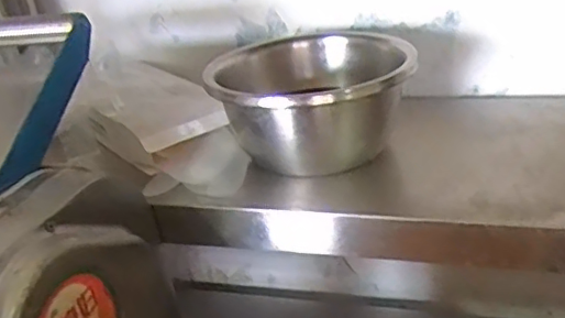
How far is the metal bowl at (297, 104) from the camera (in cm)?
62.9
